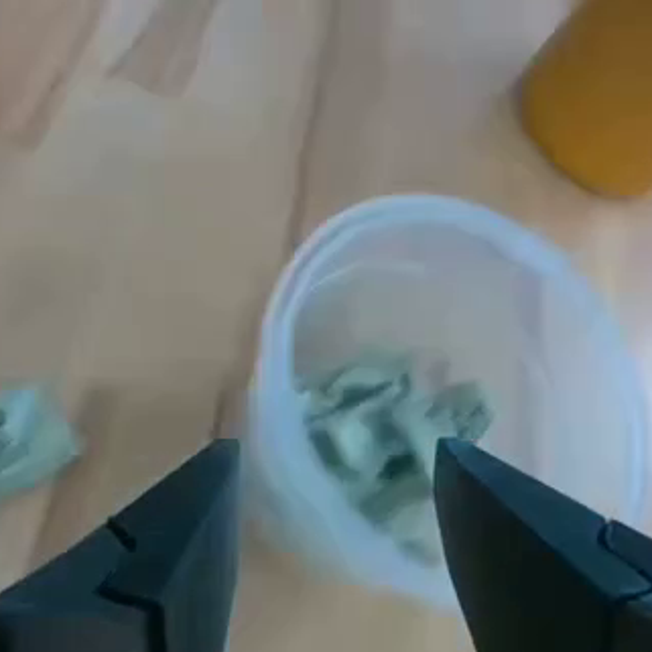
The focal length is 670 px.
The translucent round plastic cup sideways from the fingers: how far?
Right by 28 mm.

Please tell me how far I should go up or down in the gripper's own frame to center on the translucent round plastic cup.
Up by 9 mm.

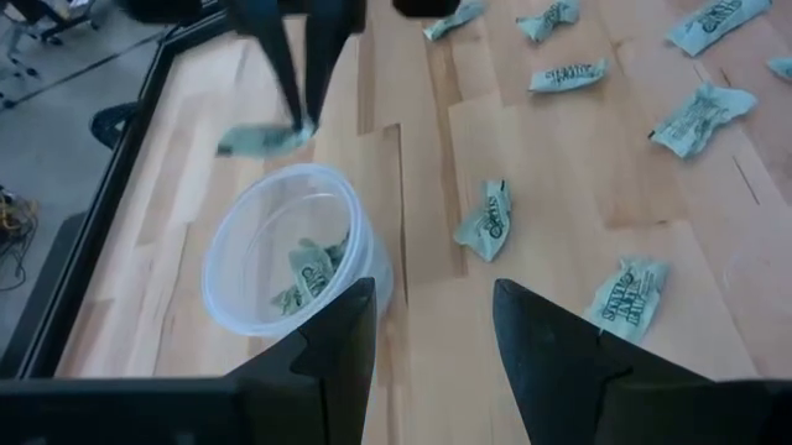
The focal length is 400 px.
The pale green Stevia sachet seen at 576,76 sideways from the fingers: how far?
Right by 119 mm.

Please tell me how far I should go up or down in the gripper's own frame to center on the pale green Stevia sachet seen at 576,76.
Up by 59 mm.

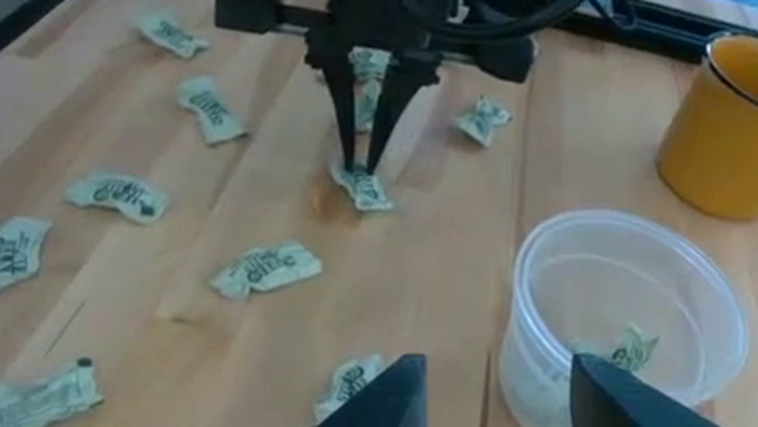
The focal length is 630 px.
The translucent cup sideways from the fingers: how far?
Right by 68 mm.

